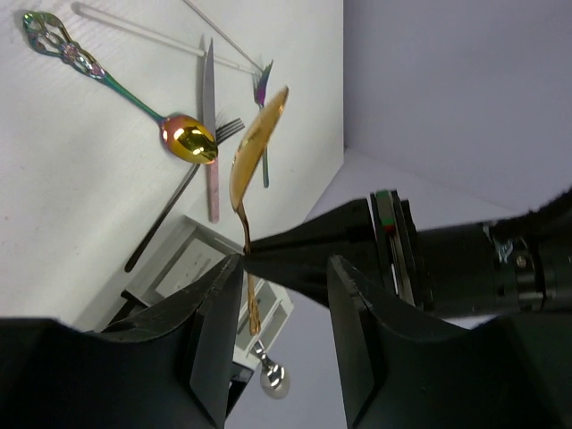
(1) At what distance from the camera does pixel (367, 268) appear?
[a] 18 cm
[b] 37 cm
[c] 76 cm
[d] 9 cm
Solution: [a]
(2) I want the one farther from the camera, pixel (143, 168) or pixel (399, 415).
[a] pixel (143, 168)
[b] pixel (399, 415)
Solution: [a]
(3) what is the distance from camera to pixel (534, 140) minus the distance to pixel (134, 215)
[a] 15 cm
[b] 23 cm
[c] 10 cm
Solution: [b]
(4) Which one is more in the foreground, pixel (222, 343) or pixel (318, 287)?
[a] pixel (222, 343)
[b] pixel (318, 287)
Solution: [a]
